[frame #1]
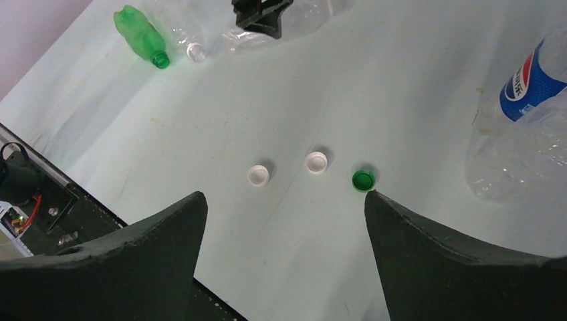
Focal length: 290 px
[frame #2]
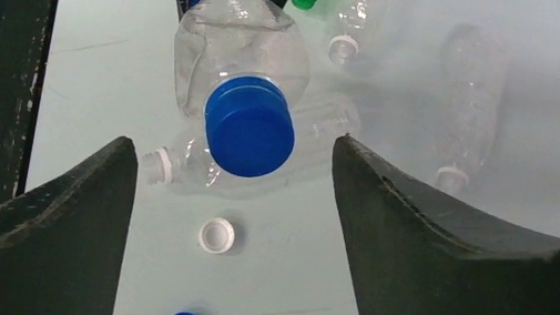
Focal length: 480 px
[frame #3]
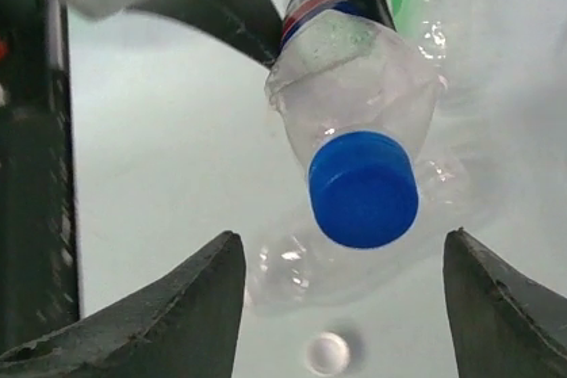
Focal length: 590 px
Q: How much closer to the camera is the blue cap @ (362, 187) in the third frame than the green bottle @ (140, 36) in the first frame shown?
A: 37.2 centimetres
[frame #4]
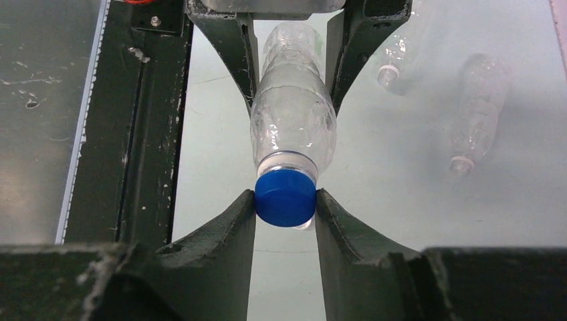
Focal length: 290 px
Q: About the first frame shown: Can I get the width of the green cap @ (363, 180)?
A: ~3.1 centimetres
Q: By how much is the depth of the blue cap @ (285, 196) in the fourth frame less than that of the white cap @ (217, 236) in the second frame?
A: 30.8 centimetres
